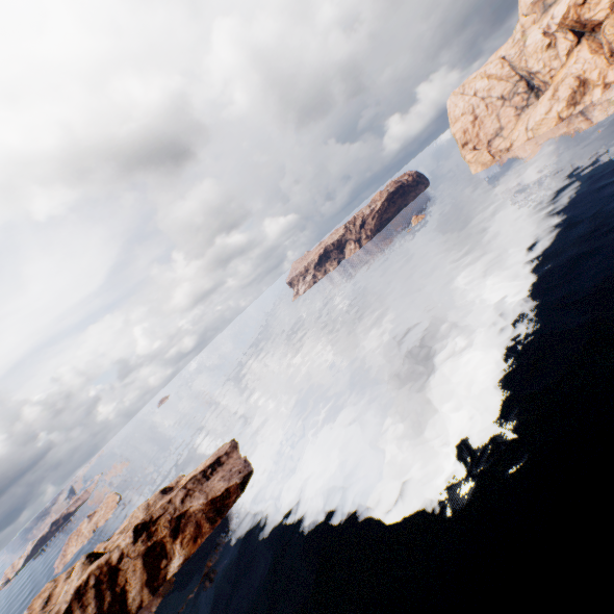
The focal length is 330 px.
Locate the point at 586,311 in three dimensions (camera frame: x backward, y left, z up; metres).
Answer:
(-37.11, -31.74, -0.58)

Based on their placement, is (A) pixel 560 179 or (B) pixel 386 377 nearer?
(B) pixel 386 377

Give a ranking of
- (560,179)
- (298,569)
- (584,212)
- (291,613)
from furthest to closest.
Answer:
(560,179), (584,212), (298,569), (291,613)

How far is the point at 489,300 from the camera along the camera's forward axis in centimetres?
5276

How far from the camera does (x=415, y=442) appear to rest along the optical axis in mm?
40701

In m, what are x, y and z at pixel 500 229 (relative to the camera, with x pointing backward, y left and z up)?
(-70.25, -41.34, 16.50)

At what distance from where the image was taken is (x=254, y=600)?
40.0m

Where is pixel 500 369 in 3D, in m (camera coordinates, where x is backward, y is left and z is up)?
(-39.84, -23.39, -7.67)

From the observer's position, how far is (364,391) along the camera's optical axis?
5892 centimetres

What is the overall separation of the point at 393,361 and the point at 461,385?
694 inches

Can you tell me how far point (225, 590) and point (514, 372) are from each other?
4704 centimetres

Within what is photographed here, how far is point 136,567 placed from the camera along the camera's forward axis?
58690 millimetres

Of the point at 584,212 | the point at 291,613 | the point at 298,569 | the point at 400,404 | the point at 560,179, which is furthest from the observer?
the point at 560,179

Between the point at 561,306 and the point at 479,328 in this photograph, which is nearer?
the point at 561,306

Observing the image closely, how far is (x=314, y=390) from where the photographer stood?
247 feet

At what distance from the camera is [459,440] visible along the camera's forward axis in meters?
36.2

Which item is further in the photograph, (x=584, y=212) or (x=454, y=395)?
(x=584, y=212)

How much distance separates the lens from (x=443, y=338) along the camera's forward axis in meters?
53.8

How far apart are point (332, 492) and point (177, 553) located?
3503 centimetres

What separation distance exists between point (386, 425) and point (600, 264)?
34.5 meters

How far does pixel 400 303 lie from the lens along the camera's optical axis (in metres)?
78.6

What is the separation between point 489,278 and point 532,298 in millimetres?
12909

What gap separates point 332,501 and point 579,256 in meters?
47.2
